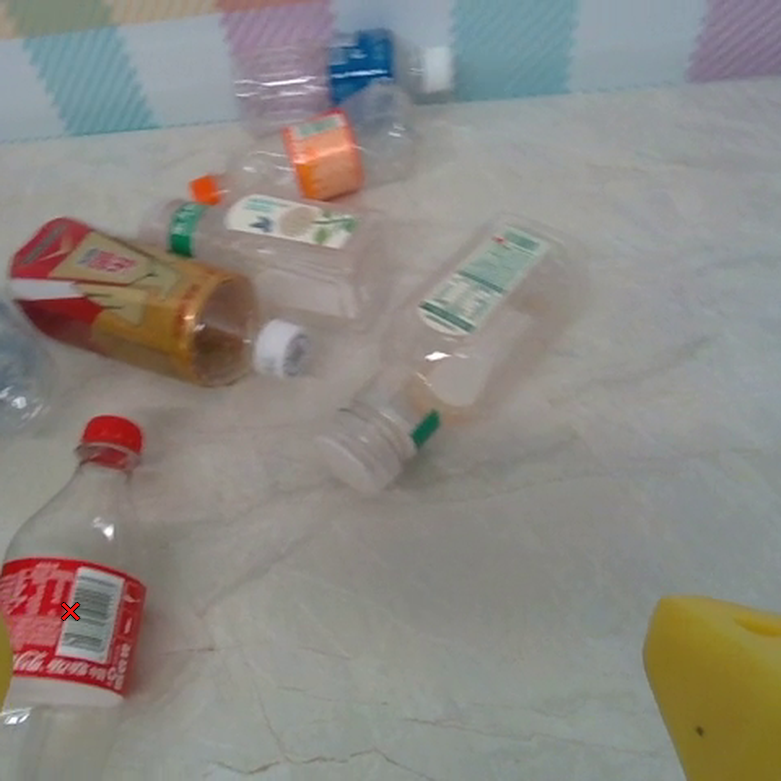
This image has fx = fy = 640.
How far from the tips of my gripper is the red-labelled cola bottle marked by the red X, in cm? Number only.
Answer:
18.8
